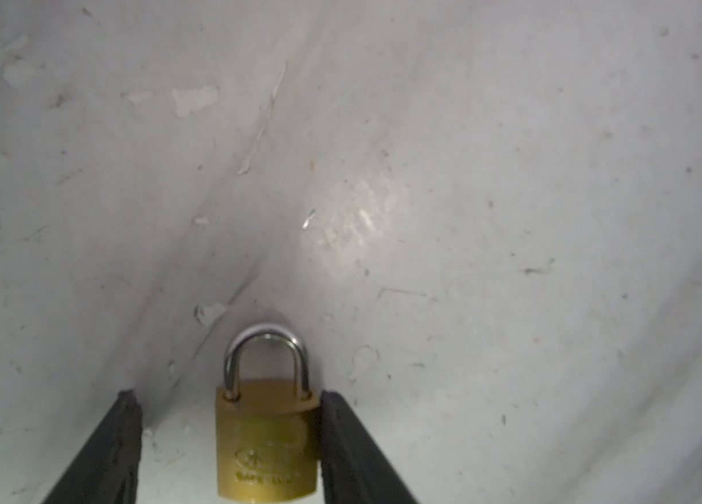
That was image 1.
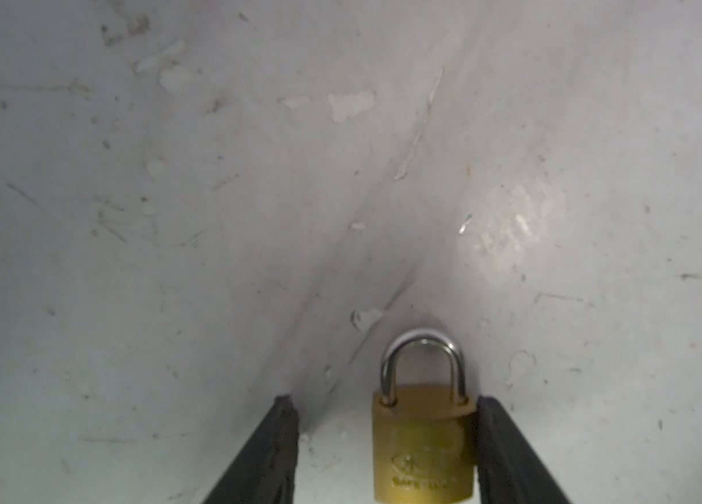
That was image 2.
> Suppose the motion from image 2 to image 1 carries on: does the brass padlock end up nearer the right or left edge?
left
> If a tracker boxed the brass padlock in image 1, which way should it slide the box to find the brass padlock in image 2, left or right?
right
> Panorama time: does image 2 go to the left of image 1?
yes
